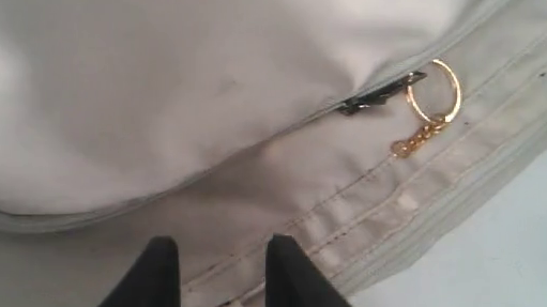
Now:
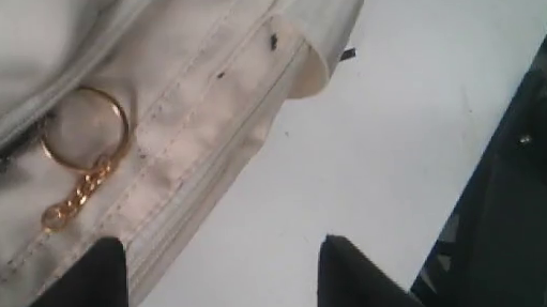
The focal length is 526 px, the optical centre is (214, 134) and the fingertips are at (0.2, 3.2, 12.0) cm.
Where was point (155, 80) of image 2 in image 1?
[482, 69]
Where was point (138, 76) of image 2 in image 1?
[468, 63]
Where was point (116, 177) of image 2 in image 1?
[446, 132]
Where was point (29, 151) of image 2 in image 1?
[397, 95]
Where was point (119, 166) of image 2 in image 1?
[450, 125]
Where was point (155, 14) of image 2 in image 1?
[495, 18]
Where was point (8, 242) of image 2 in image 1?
[369, 157]
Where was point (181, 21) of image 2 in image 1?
[508, 29]
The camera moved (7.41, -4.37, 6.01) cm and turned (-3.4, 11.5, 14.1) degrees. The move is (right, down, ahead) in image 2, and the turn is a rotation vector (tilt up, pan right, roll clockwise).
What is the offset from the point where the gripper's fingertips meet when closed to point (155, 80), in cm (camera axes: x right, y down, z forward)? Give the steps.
Same point in image 1: (482, 69)
Lens distortion: small
Without the rotation = (482, 69) rotated by (3.4, -11.5, -14.1) degrees = (338, -4)
Parallax in x = 338 − 155 = 183 px
Pixels from centre = 338 − 214 = 124 px
Depth = (focal length × move right − pixels from centre × move ahead) / parallax = (526 × 7.41 − 124 × 6.01) / 183 = (3897.66 − 745.24) / 183 = 3152.42 / 183 = 17.2 cm
Right of the camera = (x − centre x) × depth / focal length = (155 − 214) × 17.2 / 526 = -1.9 cm
Down from the camera = (y − centre y) × depth / focal length = (80 − 134) × 17.2 / 526 = -1.8 cm
From the fingertips = (right, down, depth) − fingertips = (-1.9, -1.8, 17.2) − (0.2, 3.2, 12.0) = (-2.1, -5.0, 5.2) cm
Between the fingers? no
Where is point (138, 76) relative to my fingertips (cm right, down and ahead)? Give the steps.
Same point in image 1: (468, 63)
Lens distortion: small
Without the rotation = (468, 63) rotated by (3.4, -11.5, -14.1) degrees = (324, -7)
Parallax in x = 324 − 138 = 186 px
Pixels from centre = 324 − 214 = 110 px
Depth = (focal length × move right − pixels from centre × move ahead) / parallax = (526 × 7.41 − 110 × 6.01) / 186 = (3897.66 − 661.1) / 186 = 3236.56 / 186 = 17.4 cm
Right of the camera = (x − centre x) × depth / focal length = (138 − 214) × 17.4 / 526 = -2.5 cm
Down from the camera = (y − centre y) × depth / focal length = (76 − 134) × 17.4 / 526 = -1.9 cm
From the fingertips = (right, down, depth) − fingertips = (-2.5, -1.9, 17.4) − (0.2, 3.2, 12.0) = (-2.7, -5.1, 5.4) cm
Between the fingers? no
